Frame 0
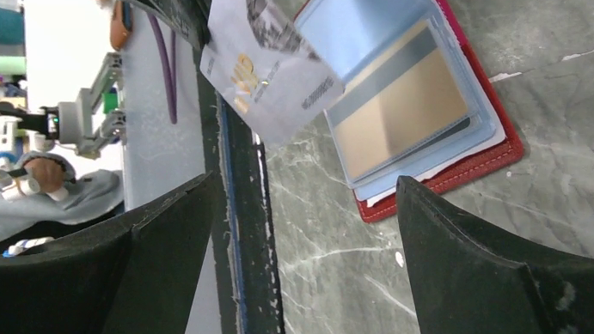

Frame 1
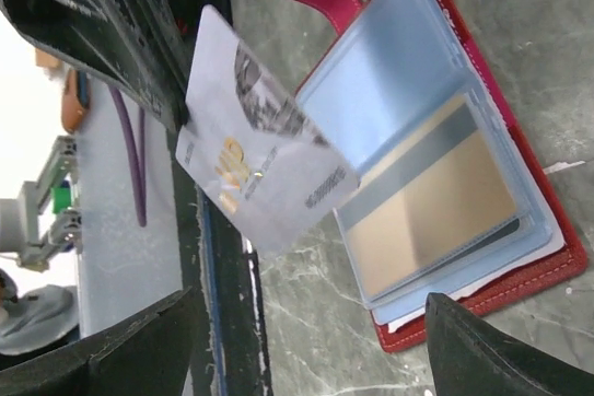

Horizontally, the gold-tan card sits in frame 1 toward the right.
